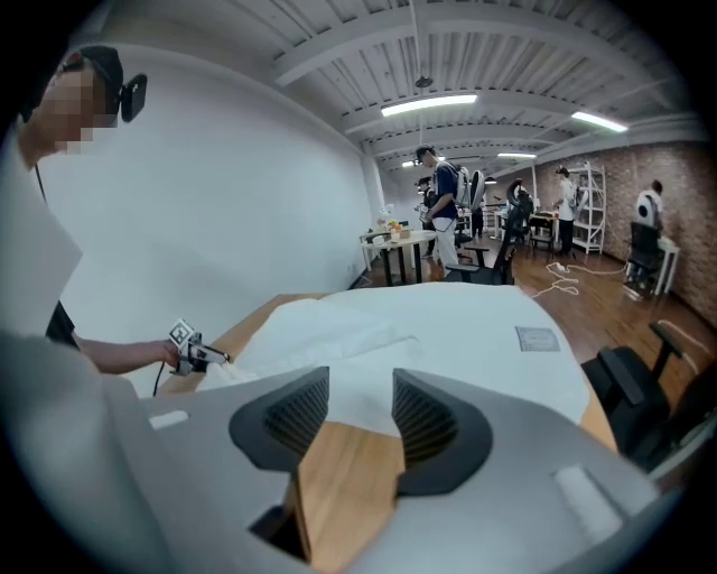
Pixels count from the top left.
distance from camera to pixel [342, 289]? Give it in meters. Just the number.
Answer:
2.420
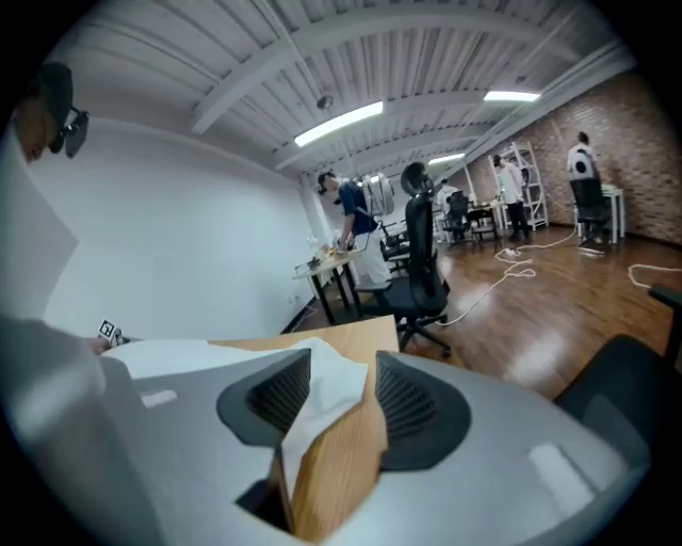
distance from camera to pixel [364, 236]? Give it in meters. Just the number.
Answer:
1.573
